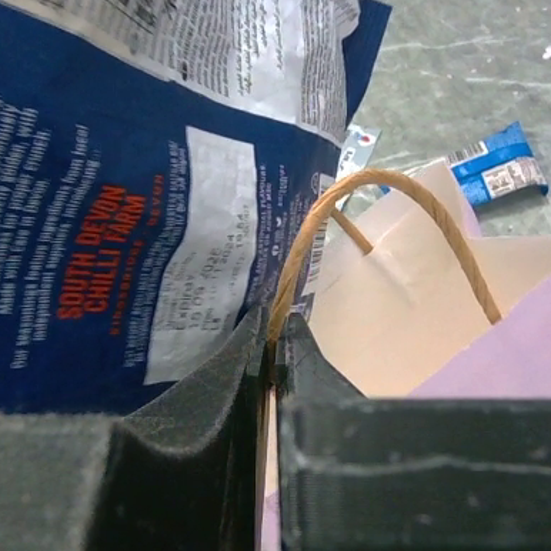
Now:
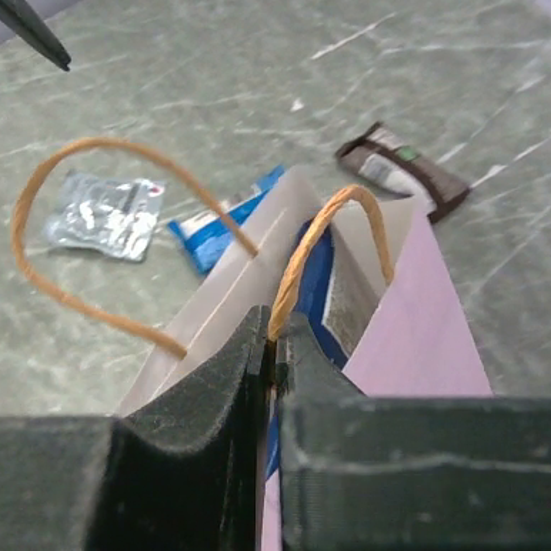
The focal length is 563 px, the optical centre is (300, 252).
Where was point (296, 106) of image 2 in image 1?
[548, 53]
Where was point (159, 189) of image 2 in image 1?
[370, 138]
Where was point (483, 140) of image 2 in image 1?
out of view
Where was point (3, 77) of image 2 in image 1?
hidden
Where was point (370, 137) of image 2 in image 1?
out of view
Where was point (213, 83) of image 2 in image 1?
[449, 24]
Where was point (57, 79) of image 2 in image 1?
hidden
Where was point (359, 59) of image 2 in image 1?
out of view
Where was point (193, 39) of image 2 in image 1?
out of view
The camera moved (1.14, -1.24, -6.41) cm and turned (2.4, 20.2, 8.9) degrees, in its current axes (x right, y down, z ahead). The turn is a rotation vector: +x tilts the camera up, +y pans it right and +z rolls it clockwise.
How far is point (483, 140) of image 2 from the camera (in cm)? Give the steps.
Same point in image 1: out of view, so can't triangulate
Depth by eye ≈ 52.4 cm
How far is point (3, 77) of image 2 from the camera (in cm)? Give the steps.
Same point in image 1: hidden, so can't triangulate
Depth by eye ≈ 66.7 cm
